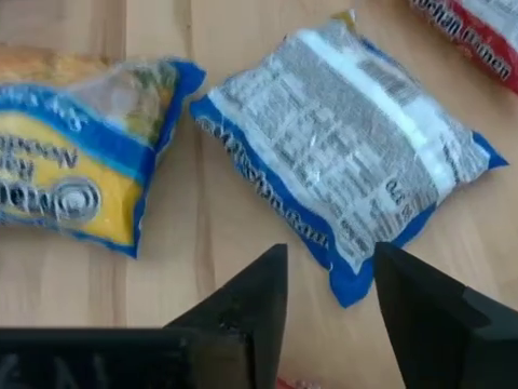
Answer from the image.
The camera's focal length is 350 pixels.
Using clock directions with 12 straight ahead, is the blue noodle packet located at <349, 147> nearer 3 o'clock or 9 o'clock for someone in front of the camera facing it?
9 o'clock
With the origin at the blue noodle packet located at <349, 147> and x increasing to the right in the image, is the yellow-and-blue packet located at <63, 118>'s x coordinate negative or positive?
negative
